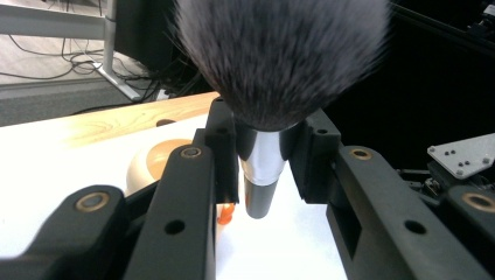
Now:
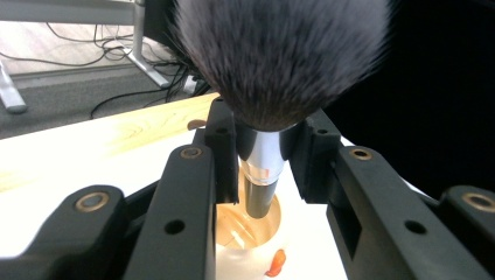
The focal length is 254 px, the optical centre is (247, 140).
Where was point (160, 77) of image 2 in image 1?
[131, 91]
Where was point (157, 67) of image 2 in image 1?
[128, 81]
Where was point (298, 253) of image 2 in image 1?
[255, 226]
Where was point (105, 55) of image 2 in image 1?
[73, 69]
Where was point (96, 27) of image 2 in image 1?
[64, 41]
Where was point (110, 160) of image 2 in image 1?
[80, 149]
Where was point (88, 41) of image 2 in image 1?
[55, 55]
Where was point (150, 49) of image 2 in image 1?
[120, 64]
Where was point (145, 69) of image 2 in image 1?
[116, 83]
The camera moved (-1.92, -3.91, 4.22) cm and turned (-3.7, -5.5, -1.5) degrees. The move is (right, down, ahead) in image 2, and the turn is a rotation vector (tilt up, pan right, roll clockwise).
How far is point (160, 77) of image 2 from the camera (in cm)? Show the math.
Same point in image 1: (131, 91)
Lens distortion: small
Corrected for the turn = (131, 91) rotated by (3.7, 5.5, 1.5) degrees = (159, 73)
Shift in y = 73 − 77 = -4 px, too small to triangulate
Estimated depth ≈ 173.7 cm
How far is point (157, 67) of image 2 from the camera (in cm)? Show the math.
Same point in image 1: (128, 81)
Lens distortion: small
Corrected for the turn = (128, 81) rotated by (3.7, 5.5, 1.5) degrees = (157, 63)
Shift in y = 63 − 67 = -4 px, too small to triangulate
Estimated depth ≈ 185.5 cm
